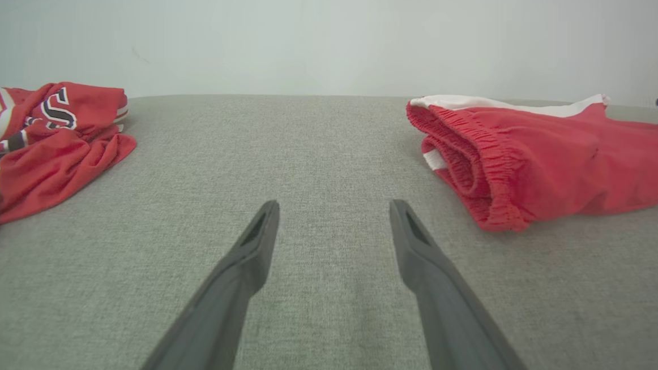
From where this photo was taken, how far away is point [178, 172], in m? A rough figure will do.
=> around 0.25 m
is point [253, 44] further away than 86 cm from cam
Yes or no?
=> no
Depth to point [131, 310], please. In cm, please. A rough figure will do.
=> around 15 cm
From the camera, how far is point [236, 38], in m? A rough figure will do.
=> around 0.54 m
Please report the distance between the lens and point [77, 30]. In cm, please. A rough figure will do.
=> around 53 cm
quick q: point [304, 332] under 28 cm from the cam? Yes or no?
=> yes
